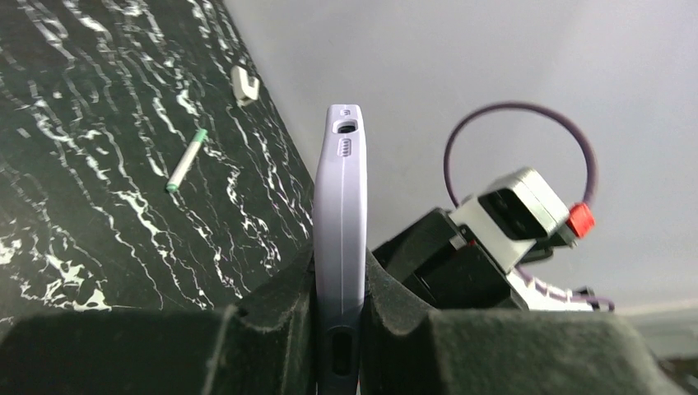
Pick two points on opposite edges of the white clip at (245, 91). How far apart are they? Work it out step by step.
Physical span ≈ 6.4 cm
Opposite edges: (245, 69), (245, 104)
Span in the image = 104 - 69 = 35 px
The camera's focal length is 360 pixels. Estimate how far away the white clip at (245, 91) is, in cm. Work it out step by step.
Distance = focal length · physical span / span in the image = 360 · 6.4 / 35 = 65.8 cm
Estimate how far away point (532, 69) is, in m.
0.60
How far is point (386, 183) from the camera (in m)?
0.78
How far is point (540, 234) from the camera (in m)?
0.23
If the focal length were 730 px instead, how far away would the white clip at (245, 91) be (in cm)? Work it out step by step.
Distance = focal length · physical span / span in the image = 730 · 6.4 / 35 = 133.5 cm
